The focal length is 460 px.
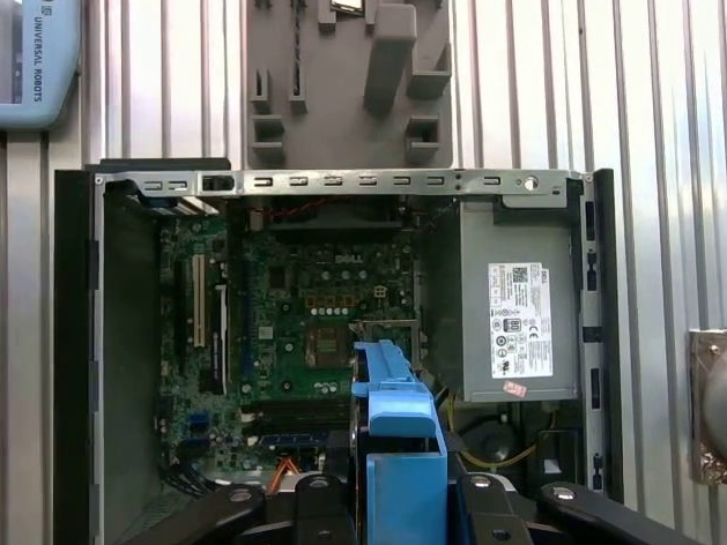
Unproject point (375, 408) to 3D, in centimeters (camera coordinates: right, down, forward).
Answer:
(0.3, 3.8, 12.9)

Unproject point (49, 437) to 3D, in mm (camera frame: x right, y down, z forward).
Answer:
(-307, 161, 440)

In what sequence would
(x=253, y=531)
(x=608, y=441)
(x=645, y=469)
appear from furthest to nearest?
1. (x=645, y=469)
2. (x=608, y=441)
3. (x=253, y=531)

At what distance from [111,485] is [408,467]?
0.888ft

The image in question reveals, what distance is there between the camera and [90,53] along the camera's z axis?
461mm

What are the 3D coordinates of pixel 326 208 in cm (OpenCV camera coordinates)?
(-2.4, -4.2, 30.4)

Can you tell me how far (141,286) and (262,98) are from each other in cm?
20.7

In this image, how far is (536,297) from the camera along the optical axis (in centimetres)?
31.2

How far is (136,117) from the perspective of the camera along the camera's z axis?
460mm

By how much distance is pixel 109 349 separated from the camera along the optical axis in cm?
29.7

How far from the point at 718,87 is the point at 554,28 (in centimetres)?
19.3

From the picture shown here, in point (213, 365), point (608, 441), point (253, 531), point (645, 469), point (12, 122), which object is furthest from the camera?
point (645, 469)

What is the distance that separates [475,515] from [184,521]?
2.47 inches

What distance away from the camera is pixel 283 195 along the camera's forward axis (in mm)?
290

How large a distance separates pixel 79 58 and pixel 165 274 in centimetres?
22.6

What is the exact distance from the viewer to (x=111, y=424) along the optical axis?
298mm

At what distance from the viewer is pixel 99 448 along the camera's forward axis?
0.919 ft

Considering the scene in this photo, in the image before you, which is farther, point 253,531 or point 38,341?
point 38,341

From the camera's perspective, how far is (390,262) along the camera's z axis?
44.8cm

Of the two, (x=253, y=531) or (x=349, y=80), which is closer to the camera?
(x=253, y=531)

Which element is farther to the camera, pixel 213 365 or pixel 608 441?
pixel 213 365

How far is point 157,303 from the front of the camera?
429 mm

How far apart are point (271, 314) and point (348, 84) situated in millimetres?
244
